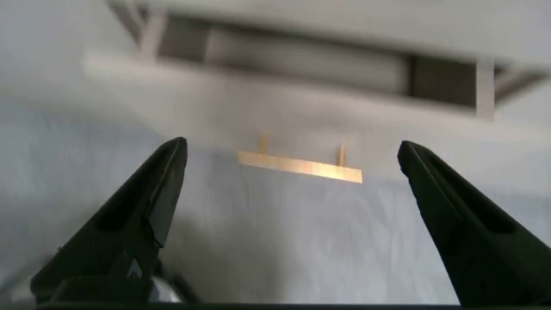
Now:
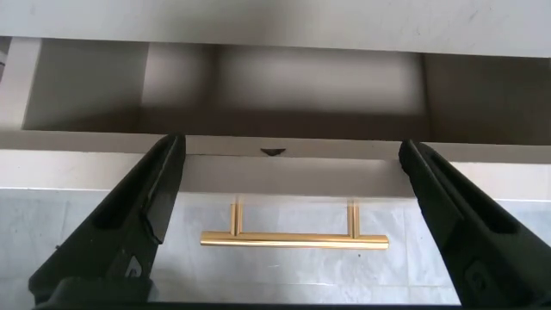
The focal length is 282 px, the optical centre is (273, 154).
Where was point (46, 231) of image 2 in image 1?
[91, 176]
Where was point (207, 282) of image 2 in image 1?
[218, 237]
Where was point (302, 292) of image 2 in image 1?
[297, 260]
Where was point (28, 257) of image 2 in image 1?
[75, 195]
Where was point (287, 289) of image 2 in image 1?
[284, 255]
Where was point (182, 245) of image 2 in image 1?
[201, 204]
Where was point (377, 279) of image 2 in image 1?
[363, 257]
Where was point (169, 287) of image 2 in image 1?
[185, 236]
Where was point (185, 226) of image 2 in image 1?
[206, 188]
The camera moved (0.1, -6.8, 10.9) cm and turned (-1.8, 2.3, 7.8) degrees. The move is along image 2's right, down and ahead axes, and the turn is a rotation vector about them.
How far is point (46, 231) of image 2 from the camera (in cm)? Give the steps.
Match in image 1: (91, 176)
Lens distortion: small
With the camera's turn undone = (91, 176) rotated by (1.8, -2.3, -7.8) degrees = (79, 193)
Parallax in y = 193 - 231 = -38 px
Pixels from centre = 193 - 154 = 39 px
Depth = (focal length · move down - pixels from centre · move ahead) / parallax = (282 · (-6.8) - 39 · 10.9) / (-38) = (-1917.6 - 425.1) / (-38) = -2342.7 / (-38) = 61.6 cm
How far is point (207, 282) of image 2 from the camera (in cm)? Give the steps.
Match in image 1: (218, 237)
Lens distortion: small
With the camera's turn undone = (218, 237) rotated by (1.8, -2.3, -7.8) degrees = (218, 236)
Parallax in y = 236 - 282 = -46 px
Pixels from centre = 236 - 154 = 82 px
Depth = (focal length · move down - pixels from centre · move ahead) / parallax = (282 · (-6.8) - 82 · 10.9) / (-46) = (-1917.6 - 893.8) / (-46) = -2811.4 / (-46) = 61.1 cm
